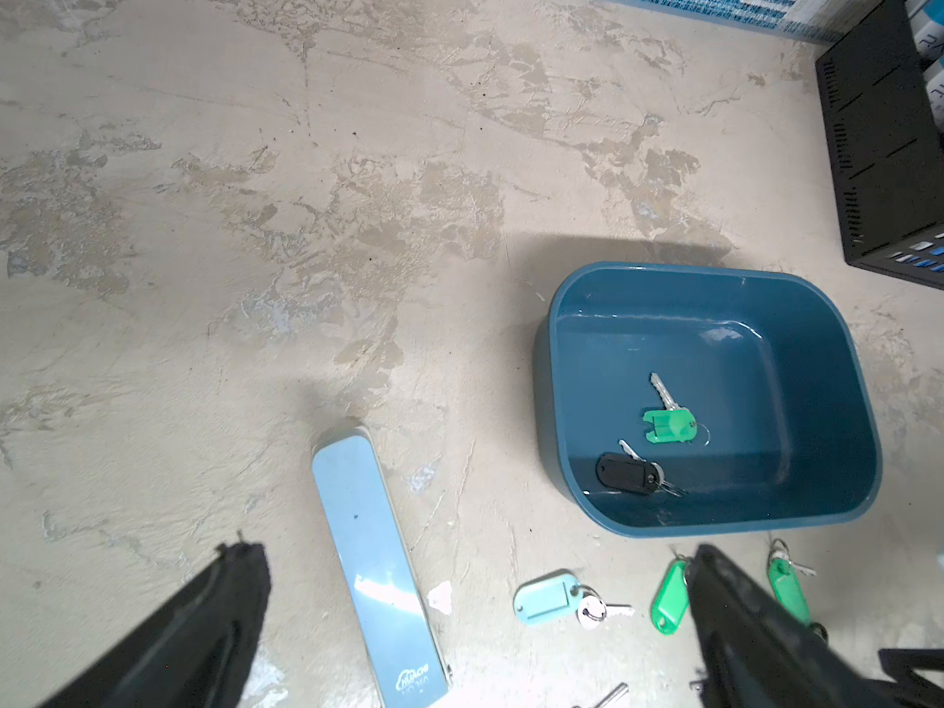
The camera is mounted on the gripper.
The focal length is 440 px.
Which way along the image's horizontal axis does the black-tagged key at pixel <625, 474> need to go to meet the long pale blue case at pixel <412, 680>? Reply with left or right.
left
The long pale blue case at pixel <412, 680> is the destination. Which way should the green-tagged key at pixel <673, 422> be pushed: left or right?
left
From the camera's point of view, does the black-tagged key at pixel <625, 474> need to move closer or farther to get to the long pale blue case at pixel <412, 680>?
closer
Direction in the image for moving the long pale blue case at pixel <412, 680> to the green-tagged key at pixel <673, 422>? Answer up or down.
up
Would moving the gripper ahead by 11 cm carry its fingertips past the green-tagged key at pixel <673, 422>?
no
